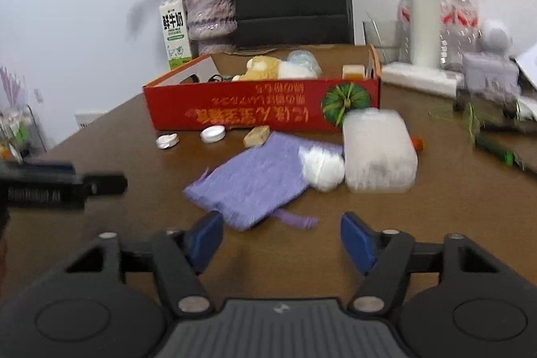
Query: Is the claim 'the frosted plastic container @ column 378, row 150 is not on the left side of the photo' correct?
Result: yes
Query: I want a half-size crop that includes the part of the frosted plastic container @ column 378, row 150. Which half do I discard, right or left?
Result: left
